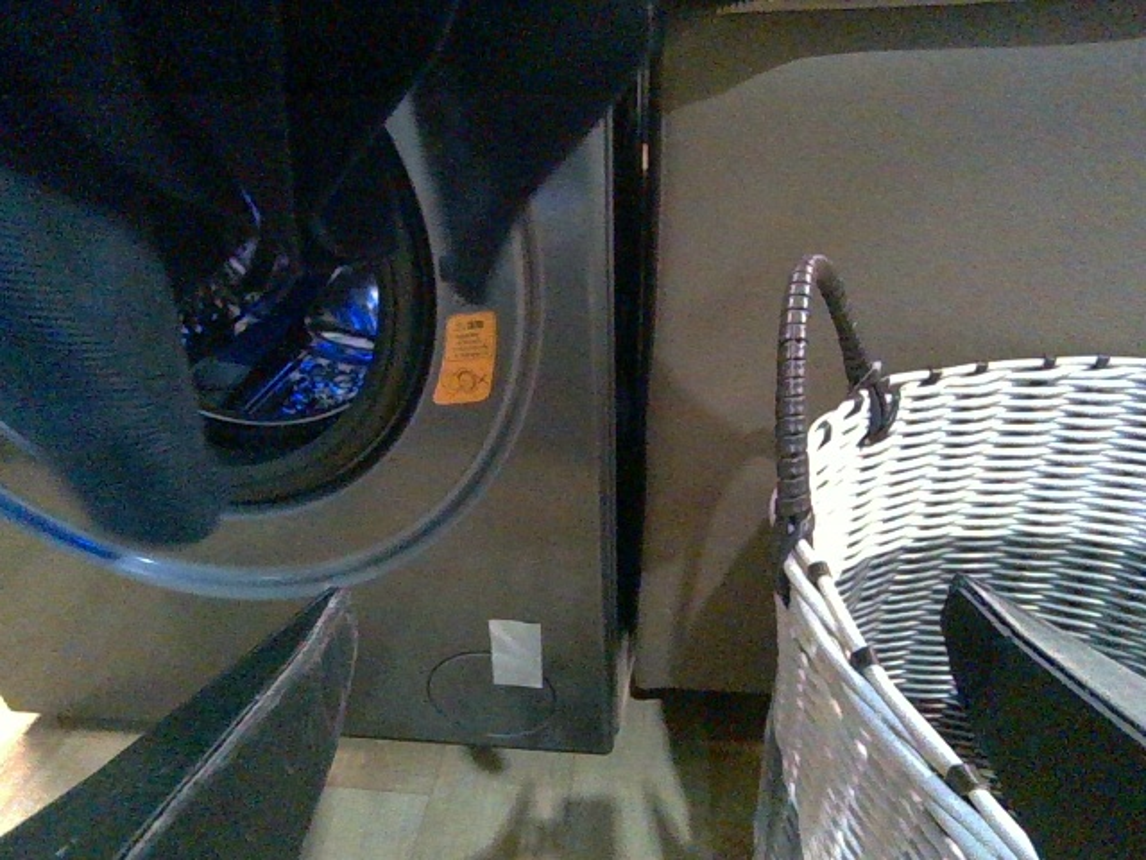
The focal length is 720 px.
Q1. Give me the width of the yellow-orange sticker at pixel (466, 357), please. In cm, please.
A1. 3.4 centimetres

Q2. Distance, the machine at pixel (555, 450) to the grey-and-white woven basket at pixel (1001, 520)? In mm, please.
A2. 292 millimetres

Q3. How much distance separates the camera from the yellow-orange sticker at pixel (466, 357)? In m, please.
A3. 0.456 metres

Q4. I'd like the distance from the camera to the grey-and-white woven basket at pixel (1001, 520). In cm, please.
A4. 45.6 centimetres

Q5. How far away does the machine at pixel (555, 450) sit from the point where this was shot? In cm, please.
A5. 48.0 centimetres

